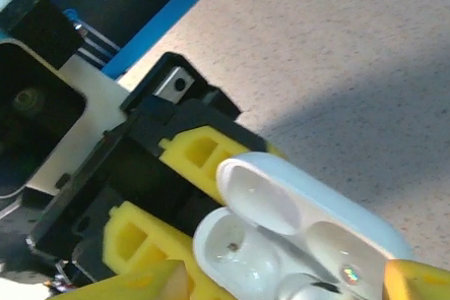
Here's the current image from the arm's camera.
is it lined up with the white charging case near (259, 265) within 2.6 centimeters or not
Yes
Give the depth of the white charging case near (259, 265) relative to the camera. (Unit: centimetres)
11.2 centimeters
